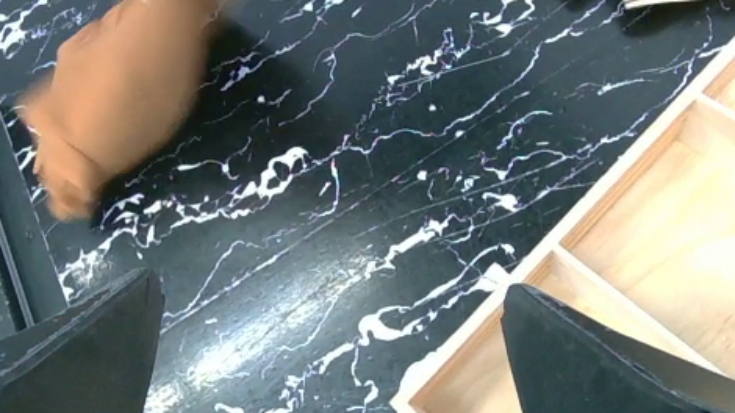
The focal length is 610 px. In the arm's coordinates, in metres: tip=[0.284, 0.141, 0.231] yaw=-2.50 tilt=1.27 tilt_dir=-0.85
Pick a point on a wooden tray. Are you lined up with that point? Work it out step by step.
Wooden tray: pixel (691, 251)
Where the gripper would land, going straight down: (416, 384)
Offset right in the picture ≈ 0.148 m
Offset up in the picture ≈ 0.068 m
Picture right, in the arm's axes = (cos(yaw), sin(yaw)) = (cos(-2.50), sin(-2.50)) = (-0.801, -0.598)
Picture up, in the arm's axes = (-sin(yaw), cos(yaw)) = (0.598, -0.801)
Move = offset right × picture right + offset up × picture up = 0.148 × (-0.801, -0.598) + 0.068 × (0.598, -0.801) = (-0.078, -0.143) m
New position = tip + move = (0.284, 0.141) + (-0.078, -0.143) = (0.206, -0.002) m
Length of the move = √((-0.078)² + (-0.143)²) = 0.163 m
Lined up (within 0.02 m)? 0.163 ≥ 0.02, so no
